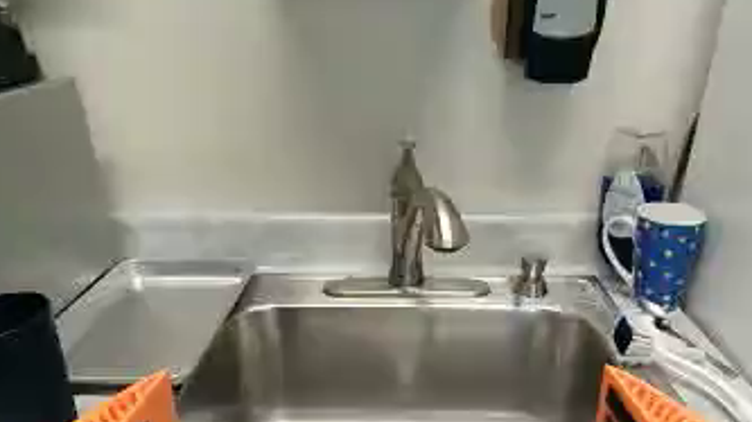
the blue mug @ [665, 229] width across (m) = 0.134
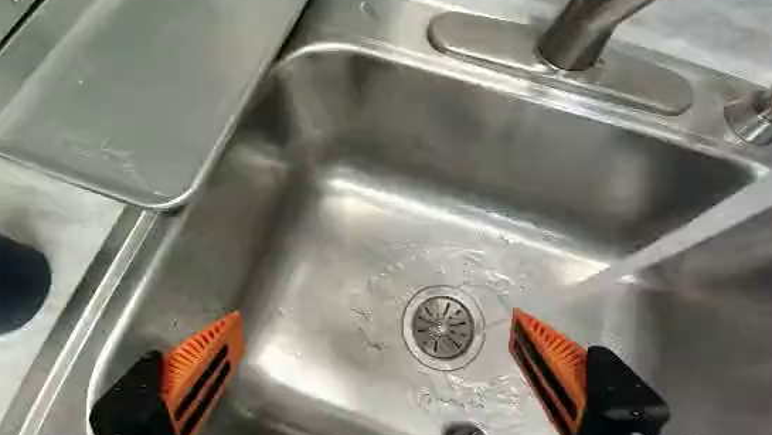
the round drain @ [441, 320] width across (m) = 0.110
